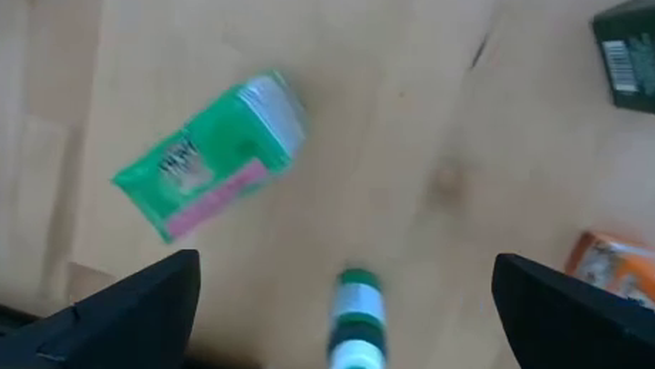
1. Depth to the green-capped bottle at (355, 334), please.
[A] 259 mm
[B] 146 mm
A
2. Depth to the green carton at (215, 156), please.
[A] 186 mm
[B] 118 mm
A
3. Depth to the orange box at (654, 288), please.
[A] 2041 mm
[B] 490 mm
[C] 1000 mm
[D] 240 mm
D
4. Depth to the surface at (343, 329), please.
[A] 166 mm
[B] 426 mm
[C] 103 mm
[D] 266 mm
D
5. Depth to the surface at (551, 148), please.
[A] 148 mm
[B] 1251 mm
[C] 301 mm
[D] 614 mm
C
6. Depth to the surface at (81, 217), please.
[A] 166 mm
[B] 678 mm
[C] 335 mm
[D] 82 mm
C
